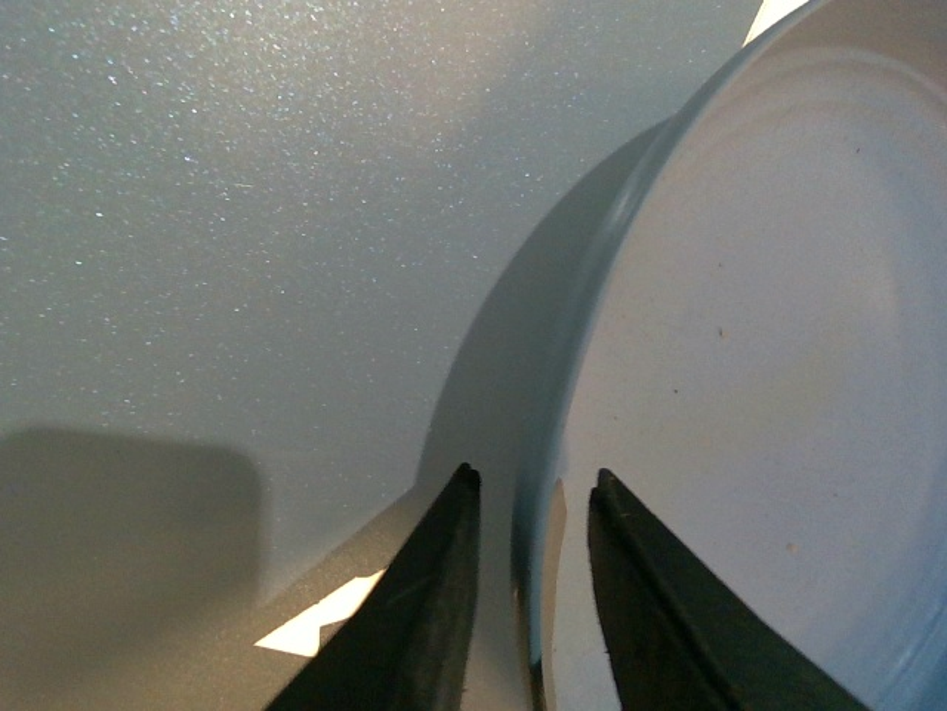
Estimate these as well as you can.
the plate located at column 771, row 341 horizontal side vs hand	right
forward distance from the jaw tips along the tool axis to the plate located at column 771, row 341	1.7 inches
